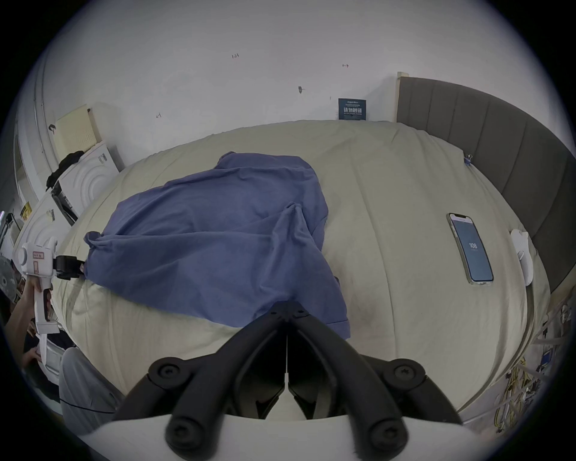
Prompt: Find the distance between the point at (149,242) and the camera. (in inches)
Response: approx. 8.3 in

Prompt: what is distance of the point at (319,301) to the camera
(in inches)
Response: approx. 6.4 in

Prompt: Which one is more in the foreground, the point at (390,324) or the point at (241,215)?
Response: the point at (390,324)

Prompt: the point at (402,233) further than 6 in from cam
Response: yes

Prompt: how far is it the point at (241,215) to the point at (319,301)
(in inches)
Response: approx. 7.1 in

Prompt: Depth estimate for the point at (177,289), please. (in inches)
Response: approx. 7.2 in

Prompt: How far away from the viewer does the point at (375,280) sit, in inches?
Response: approx. 7.2 in

